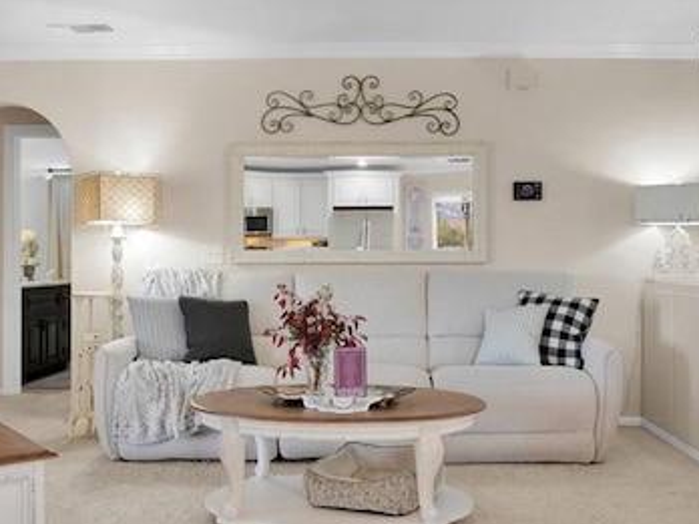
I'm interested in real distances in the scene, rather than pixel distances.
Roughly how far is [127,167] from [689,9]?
3.61m

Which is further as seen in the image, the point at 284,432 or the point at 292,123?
the point at 292,123

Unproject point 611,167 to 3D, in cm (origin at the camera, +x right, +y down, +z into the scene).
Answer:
(175, -63, 532)

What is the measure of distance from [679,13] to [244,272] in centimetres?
308

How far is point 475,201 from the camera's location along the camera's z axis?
17.5 ft

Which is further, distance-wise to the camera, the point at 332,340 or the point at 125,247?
the point at 125,247

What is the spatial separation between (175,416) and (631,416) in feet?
10.0

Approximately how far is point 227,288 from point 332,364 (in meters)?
1.90

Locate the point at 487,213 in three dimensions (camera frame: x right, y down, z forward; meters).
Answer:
(0.92, -0.32, 5.34)

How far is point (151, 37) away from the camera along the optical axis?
515cm

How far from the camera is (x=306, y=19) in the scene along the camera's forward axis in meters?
4.78

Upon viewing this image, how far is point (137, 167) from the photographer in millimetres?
5366

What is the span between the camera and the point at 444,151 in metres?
5.34

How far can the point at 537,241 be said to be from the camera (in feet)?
17.5

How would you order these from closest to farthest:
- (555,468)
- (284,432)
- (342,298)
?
1. (284,432)
2. (555,468)
3. (342,298)

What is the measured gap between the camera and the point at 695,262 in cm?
490

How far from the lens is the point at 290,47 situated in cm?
533

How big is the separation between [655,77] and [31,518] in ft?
15.8

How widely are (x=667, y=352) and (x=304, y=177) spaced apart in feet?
8.40

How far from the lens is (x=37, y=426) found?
17.2 feet

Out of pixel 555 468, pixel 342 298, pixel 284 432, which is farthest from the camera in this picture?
pixel 342 298

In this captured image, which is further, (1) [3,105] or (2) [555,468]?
(1) [3,105]

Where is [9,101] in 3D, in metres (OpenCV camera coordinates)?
(-2.30, -1.08, 5.42)
